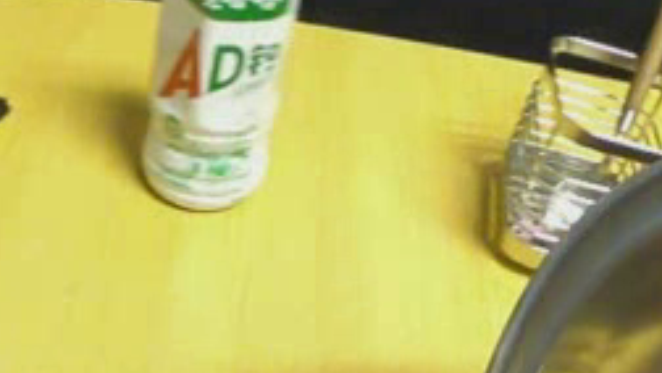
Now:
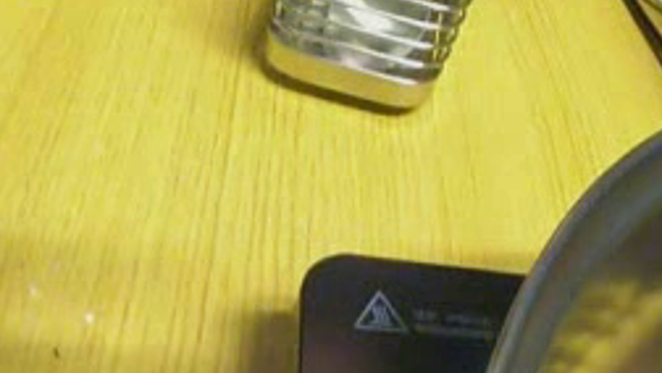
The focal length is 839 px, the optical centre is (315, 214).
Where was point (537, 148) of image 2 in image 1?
out of view
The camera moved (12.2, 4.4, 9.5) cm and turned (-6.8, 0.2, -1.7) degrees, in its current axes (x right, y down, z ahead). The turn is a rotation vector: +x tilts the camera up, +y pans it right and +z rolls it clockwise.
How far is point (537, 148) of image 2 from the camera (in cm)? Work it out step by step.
Same point in image 1: out of view, so can't triangulate
Depth ≈ 35.6 cm
